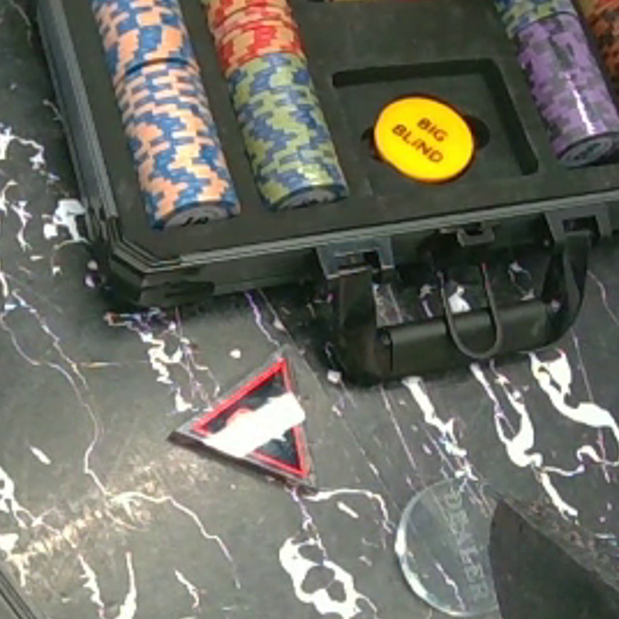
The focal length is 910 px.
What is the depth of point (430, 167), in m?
0.434
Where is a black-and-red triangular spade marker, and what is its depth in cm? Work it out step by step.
Location: (257, 423)
Endpoints: (242, 463), (282, 354)
Size in the image = √((282 - 242)² + (463 - 354)²) = 116 px
True size ≈ 5.5 cm
Depth = focal length · true size / size in the image = 910 · 5.5 / 116 = 43.1 cm
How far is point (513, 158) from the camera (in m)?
0.448
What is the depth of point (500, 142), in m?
0.449
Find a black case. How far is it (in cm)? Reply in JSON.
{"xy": [523, 209], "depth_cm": 42.6}
